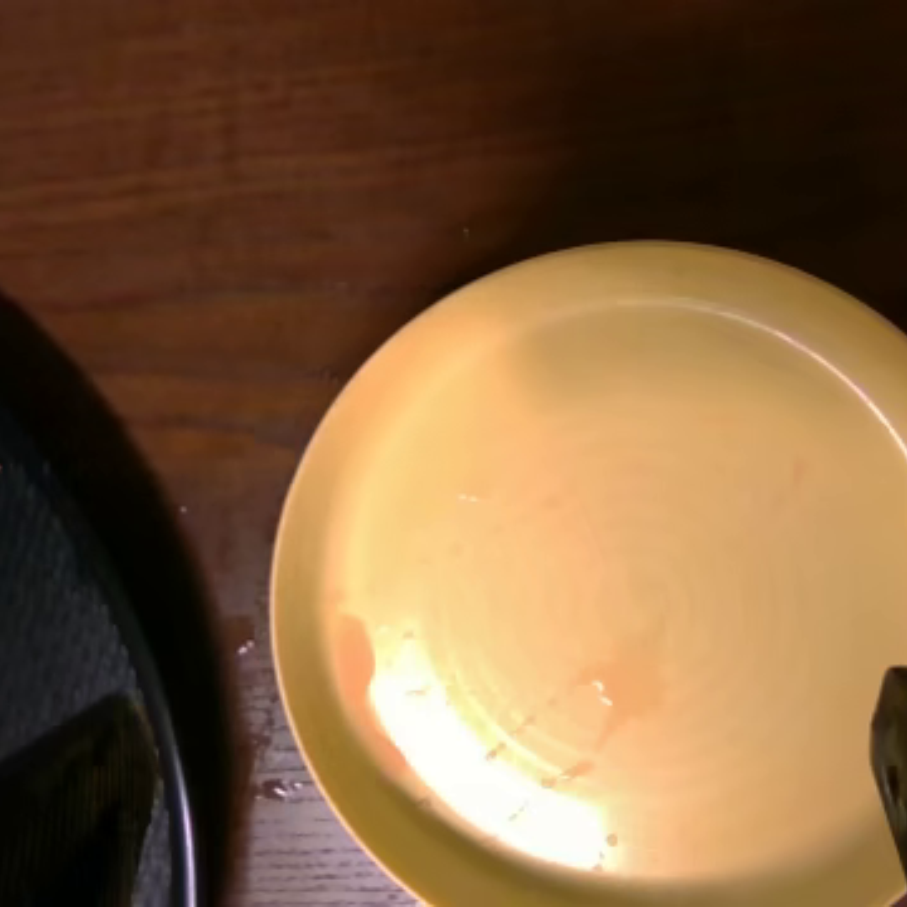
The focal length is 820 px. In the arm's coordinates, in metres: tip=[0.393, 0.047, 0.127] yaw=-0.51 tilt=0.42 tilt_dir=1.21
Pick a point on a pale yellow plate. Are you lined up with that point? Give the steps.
Pale yellow plate: at (651, 568)
Where the gripper would land: (522, 571)
Offset right in the picture ≈ 0.036 m
Offset up in the picture ≈ 0.002 m
Picture right, in the arm's axes = (cos(yaw), sin(yaw)) = (cos(-0.51), sin(-0.51)) = (0.873, -0.488)
Picture up, in the arm's axes = (-sin(yaw), cos(yaw)) = (0.488, 0.873)
Move = offset right · picture right + offset up · picture up = 0.036 · (0.873, -0.488) + 0.002 · (0.488, 0.873) = (0.032, -0.016) m
Goal = tip + move = (0.393, 0.047) + (0.032, -0.016) = (0.425, 0.031) m
Distance to move = √(0.032² + (-0.016)²) = 0.036 m
Lined up (within 0.02 m)? 0.036 ≥ 0.02, so no
